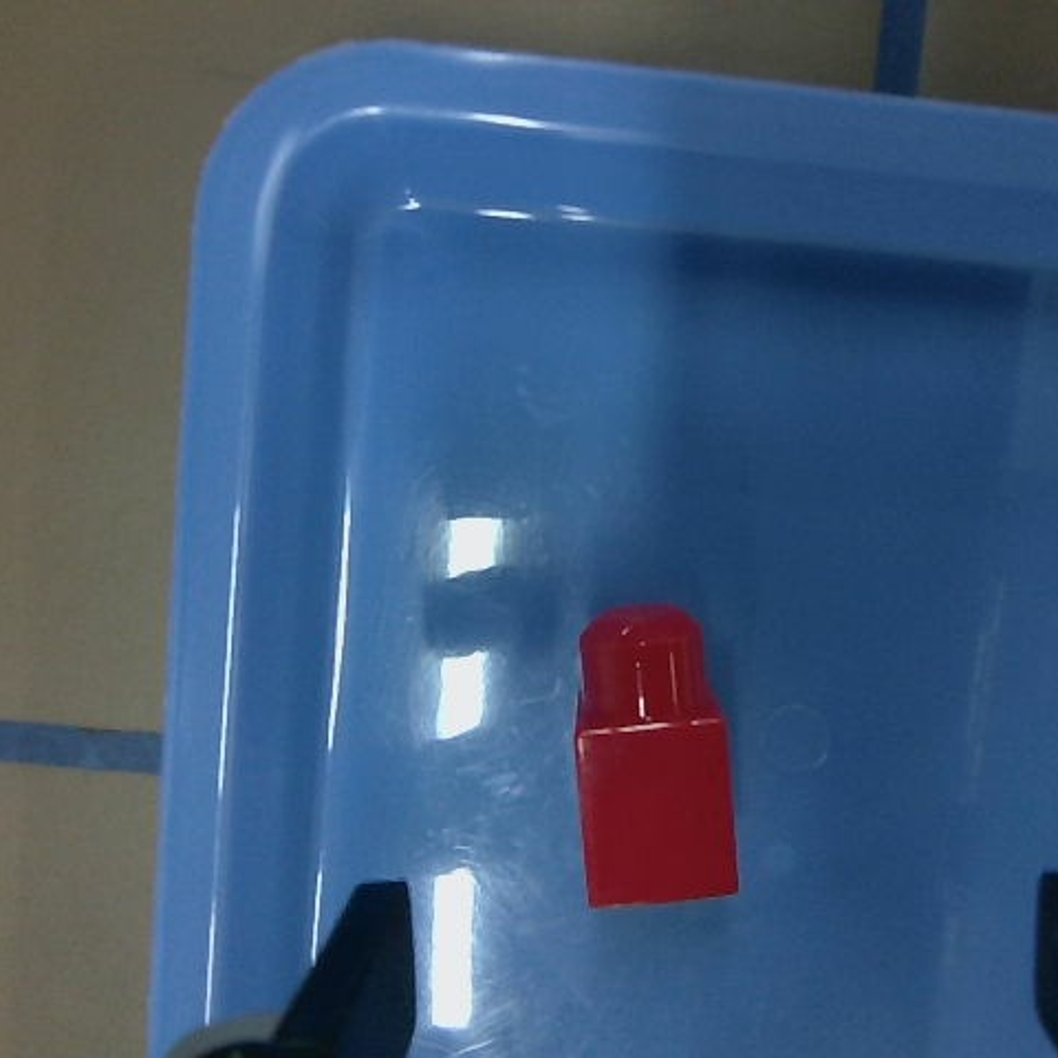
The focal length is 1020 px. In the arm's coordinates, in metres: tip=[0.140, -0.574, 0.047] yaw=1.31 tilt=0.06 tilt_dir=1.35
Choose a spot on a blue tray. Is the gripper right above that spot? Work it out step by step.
Blue tray: pixel (281, 441)
Where the gripper would land: (690, 804)
Error right in the picture: about -0.076 m
Error up in the picture: about 0.073 m
Picture right, in the arm's axes = (cos(yaw), sin(yaw)) = (cos(1.31), sin(1.31)) = (0.258, 0.966)
Picture up, in the arm's axes = (-sin(yaw), cos(yaw)) = (-0.966, 0.258)
Move = error right * picture right + error up * picture up = -0.076 * (0.258, 0.966) + 0.073 * (-0.966, 0.258) = (-0.090, -0.055) m
New position = tip + move = (0.140, -0.574) + (-0.090, -0.055) = (0.050, -0.629) m
Distance to move = sqrt((-0.090)^2 + (-0.055)^2) = 0.105 m
Lined up (within 0.02 m)? 0.105 >= 0.02, so no
